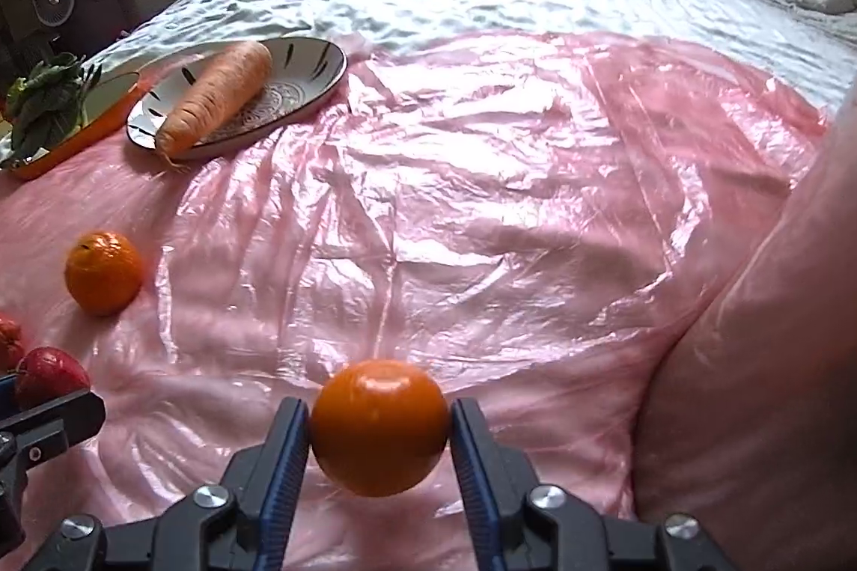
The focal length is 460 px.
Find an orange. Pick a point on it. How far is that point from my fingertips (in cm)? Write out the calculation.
Where the fingertips would meet: pixel (382, 416), depth ≈ 12.9 cm
Orange: pixel (380, 417), depth ≈ 10.2 cm
Ahead = object depth - fingertip depth = 10.2 - 12.9 = -2.7 cm
Right of the fingertips ≈ -0.1 cm
Down from the fingertips ≈ -0.7 cm
Distance = √(ahead² + right² + down²) = √((-2.7)² + (-0.1)² + (-0.7)²) = 2.8 cm
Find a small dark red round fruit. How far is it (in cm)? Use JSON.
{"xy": [47, 374], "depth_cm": 13.6}
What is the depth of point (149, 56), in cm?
45.2
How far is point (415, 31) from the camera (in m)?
0.376
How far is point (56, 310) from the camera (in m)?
0.218
